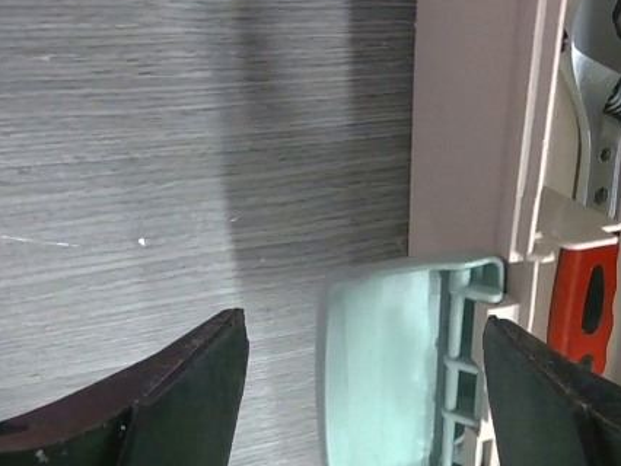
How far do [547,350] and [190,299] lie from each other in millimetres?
170

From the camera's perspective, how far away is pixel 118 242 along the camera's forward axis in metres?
0.232

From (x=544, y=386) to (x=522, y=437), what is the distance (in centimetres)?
1.9

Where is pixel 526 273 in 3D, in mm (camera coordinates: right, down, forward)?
(64, 12, 163)

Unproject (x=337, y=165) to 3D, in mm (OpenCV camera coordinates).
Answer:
(12, -28, 243)

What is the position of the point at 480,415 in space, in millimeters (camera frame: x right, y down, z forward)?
(54, 59, 176)

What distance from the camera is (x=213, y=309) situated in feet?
0.826

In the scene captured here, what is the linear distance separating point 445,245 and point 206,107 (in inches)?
4.08

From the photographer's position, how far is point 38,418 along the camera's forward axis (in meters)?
0.082

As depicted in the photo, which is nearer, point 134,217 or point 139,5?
point 139,5

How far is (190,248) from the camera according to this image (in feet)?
0.788

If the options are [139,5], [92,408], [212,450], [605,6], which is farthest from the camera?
[605,6]

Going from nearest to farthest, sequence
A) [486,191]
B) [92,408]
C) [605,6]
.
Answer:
1. [92,408]
2. [486,191]
3. [605,6]

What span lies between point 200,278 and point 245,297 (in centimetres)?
2.2

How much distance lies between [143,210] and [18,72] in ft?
0.203

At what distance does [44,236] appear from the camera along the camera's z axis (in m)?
0.225

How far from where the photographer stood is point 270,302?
0.845 ft

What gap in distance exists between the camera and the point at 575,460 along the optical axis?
0.078 meters

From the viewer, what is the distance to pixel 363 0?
22.3 cm

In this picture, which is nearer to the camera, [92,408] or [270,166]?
[92,408]

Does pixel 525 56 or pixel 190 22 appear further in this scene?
pixel 190 22

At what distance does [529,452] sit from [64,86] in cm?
18.9

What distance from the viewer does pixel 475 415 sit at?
6.96 inches
